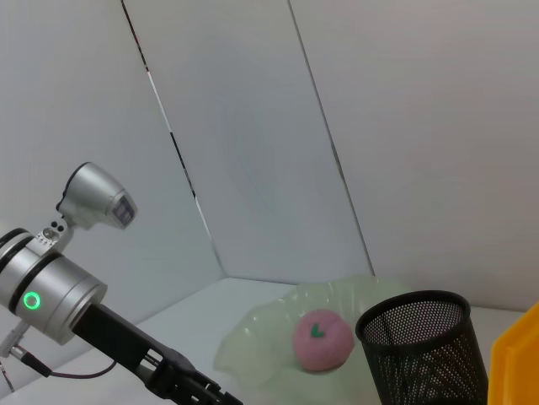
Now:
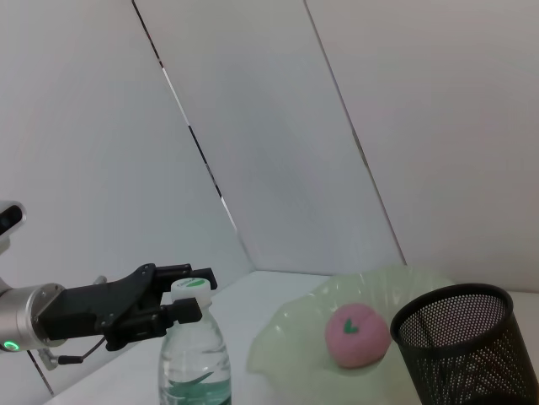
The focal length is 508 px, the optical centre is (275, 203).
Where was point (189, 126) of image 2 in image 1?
[170, 132]
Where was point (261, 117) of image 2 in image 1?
[243, 127]
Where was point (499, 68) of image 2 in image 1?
[469, 94]
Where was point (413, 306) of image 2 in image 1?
[378, 310]
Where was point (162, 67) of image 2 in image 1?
[148, 71]
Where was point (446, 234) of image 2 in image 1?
[413, 248]
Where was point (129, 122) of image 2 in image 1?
[110, 123]
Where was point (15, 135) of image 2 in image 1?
out of view
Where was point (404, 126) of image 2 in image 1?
[379, 143]
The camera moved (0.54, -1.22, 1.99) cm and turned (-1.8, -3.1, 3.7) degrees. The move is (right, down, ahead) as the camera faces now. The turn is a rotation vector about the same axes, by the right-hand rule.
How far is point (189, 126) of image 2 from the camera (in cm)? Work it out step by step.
Match in image 1: (170, 132)
Lens distortion: small
Without the rotation = (170, 132) rotated by (1.8, 3.1, -3.7) degrees = (193, 122)
Parallax in x = 193 - 189 = 4 px, too small to triangulate
Estimated depth ≈ 94.1 cm
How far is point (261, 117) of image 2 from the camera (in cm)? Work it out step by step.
Match in image 1: (243, 127)
Lens distortion: small
Without the rotation = (243, 127) rotated by (1.8, 3.1, -3.7) degrees = (265, 112)
Parallax in y = 112 - 117 = -5 px, too small to triangulate
Estimated depth ≈ 76.3 cm
